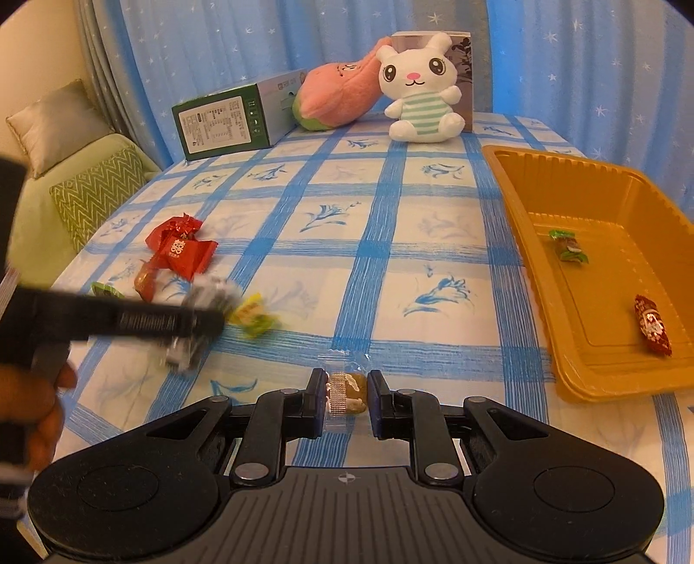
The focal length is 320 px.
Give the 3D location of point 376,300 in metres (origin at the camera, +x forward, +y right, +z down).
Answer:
(0.240, 0.023, -0.001)

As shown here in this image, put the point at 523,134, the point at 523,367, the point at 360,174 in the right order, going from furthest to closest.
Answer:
the point at 523,134 > the point at 360,174 > the point at 523,367

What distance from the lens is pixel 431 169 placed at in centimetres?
37.9

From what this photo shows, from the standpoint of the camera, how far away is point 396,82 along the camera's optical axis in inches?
15.77

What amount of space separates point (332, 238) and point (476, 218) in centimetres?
14.4

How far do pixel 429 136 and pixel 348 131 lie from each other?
17.4cm

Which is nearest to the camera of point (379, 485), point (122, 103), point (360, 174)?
point (379, 485)

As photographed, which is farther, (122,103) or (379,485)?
(122,103)

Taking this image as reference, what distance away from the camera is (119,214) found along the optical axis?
44.2 centimetres

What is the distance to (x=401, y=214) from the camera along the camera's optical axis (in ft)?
1.036

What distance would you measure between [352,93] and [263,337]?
0.479 metres

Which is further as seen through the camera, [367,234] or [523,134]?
[523,134]

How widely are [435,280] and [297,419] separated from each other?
0.607ft

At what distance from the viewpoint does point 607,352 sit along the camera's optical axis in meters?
0.173

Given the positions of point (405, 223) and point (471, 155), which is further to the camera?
point (471, 155)

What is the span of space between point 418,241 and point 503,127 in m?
0.425

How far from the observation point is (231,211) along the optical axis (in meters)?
0.372

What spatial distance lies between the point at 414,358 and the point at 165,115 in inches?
54.88

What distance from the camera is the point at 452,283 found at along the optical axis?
242 millimetres

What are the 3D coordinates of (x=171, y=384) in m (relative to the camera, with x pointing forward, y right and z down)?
(0.208, -0.126, 0.061)

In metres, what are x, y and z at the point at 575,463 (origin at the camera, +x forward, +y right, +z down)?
(0.050, 0.049, 0.035)

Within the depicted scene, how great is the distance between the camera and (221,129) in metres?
0.507

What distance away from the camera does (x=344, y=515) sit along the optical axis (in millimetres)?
46
